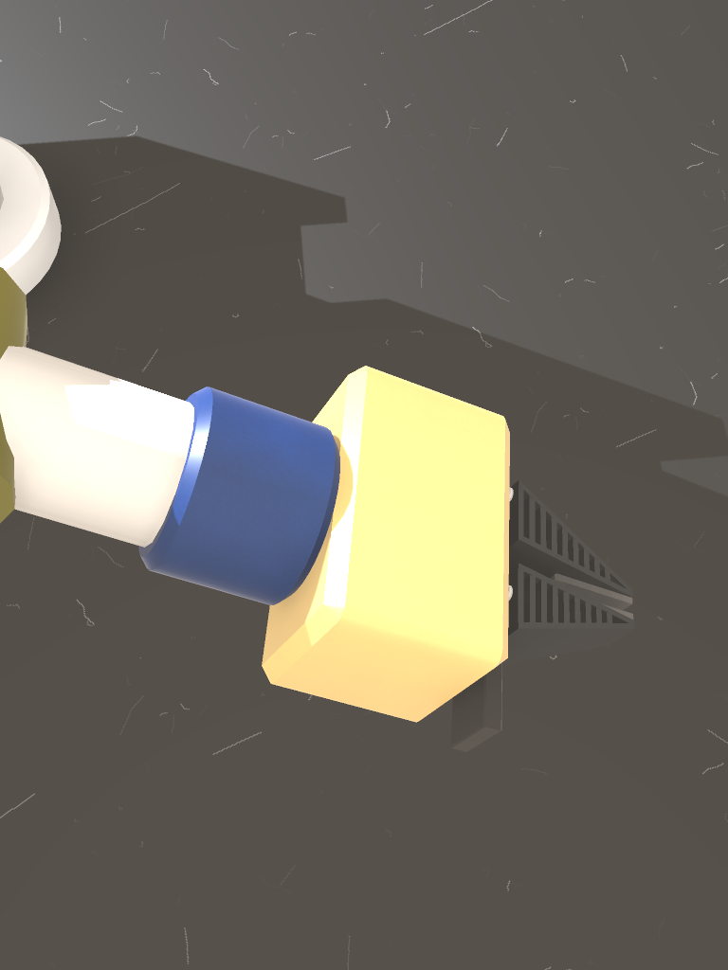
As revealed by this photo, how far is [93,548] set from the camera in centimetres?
60.7

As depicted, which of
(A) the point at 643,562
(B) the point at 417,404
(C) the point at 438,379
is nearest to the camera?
(B) the point at 417,404

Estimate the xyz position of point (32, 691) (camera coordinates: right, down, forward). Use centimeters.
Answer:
(-16.0, 10.0, 57.2)

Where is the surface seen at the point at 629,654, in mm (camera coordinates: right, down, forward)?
(129, 82, 577)

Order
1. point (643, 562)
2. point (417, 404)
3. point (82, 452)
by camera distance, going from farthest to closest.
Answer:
point (643, 562) → point (417, 404) → point (82, 452)

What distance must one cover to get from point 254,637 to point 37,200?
28.4 cm

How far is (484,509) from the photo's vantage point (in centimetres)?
34.4

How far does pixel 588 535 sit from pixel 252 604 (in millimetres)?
174

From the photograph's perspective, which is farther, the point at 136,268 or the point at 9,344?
the point at 136,268

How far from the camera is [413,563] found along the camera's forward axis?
0.323 m

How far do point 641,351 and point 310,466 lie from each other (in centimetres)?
38.4

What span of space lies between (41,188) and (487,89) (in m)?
0.287

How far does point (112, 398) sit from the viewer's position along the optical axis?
0.313 metres

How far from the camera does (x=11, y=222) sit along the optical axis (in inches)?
26.17

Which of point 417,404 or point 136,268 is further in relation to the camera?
point 136,268

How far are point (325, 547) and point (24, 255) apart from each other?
1.338ft

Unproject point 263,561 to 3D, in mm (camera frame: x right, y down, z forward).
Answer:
(-27, 21, 320)

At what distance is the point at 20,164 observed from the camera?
2.247ft

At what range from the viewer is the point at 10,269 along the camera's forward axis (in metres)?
0.657

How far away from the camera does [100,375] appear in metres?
0.320

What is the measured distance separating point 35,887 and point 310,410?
27.5 centimetres

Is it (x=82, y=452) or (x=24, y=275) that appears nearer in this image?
(x=82, y=452)

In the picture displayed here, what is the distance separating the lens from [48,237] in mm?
678
